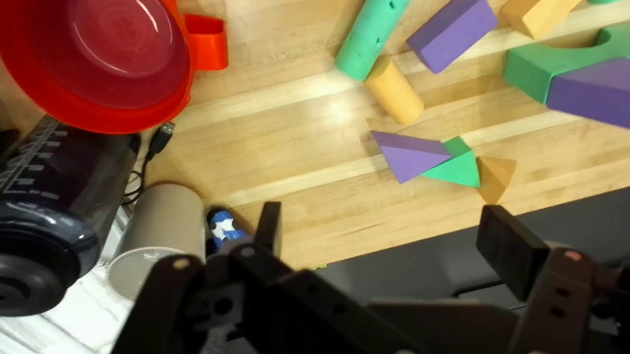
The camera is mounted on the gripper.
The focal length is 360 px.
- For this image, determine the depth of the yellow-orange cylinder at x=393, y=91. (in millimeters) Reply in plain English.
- 386 mm or so.
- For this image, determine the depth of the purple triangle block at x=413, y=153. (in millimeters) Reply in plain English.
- 449 mm or so.
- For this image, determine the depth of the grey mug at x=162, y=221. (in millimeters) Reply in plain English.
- 390 mm or so.
